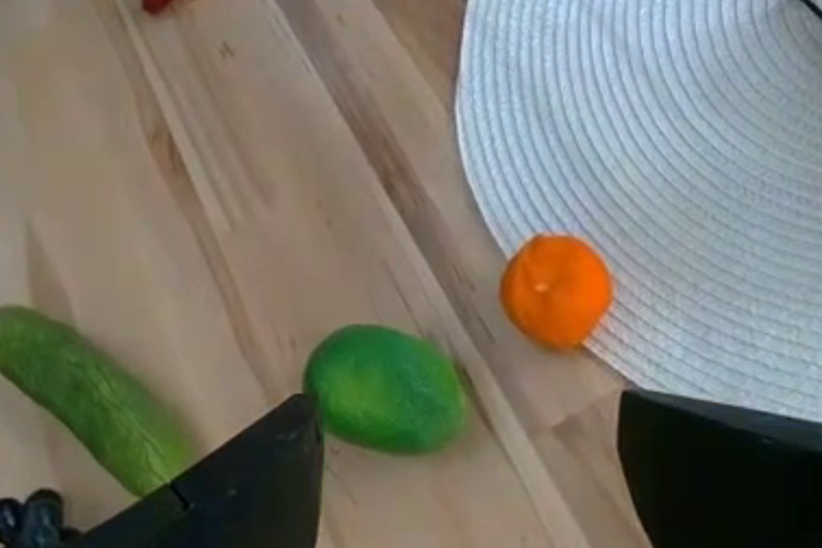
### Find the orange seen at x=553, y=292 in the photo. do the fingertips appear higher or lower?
Lower

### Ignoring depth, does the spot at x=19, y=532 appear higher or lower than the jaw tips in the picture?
Lower

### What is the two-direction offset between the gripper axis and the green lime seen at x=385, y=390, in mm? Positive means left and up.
(19, -67)

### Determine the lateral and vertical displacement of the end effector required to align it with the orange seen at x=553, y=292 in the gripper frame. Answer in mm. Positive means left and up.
(-43, -34)

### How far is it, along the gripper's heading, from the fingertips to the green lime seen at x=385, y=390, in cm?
13.7

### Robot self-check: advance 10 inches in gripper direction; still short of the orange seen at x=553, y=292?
Nope

